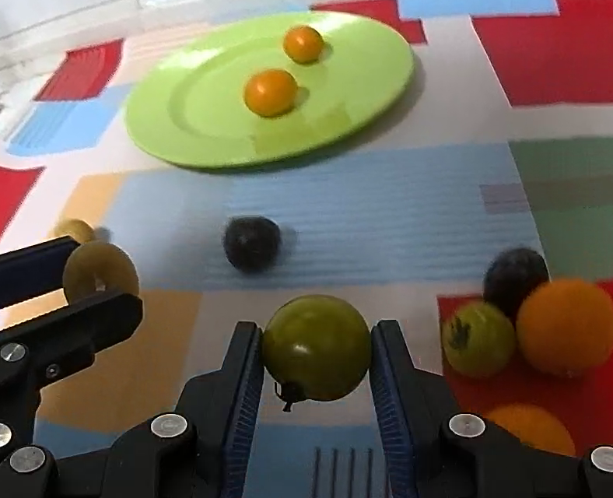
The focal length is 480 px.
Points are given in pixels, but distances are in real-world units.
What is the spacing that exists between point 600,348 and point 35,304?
0.277 metres

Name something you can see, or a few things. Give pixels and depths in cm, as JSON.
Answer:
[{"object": "green tomato-like fruit", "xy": [479, 338], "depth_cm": 16.5}, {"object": "big orange", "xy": [567, 327], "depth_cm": 15.0}]

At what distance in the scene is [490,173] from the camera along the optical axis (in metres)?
0.252

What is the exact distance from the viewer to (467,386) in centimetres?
17.7

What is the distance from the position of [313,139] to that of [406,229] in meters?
0.078

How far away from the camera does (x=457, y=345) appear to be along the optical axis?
0.559ft

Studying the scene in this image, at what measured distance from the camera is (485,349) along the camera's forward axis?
16.4cm

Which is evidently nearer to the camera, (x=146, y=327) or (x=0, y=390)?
(x=0, y=390)

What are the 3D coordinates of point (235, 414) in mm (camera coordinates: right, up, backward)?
(-13, -31, -86)

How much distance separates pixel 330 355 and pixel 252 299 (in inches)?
4.82

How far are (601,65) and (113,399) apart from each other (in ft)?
1.312

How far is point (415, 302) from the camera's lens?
20.9 centimetres

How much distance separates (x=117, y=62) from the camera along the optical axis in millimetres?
445

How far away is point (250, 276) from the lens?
23.5 cm

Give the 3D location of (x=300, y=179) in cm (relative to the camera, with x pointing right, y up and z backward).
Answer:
(-0.3, 4.0, -27.6)

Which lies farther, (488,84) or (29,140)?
(29,140)

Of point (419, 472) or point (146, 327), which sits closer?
point (419, 472)

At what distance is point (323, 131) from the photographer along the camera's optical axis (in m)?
0.277
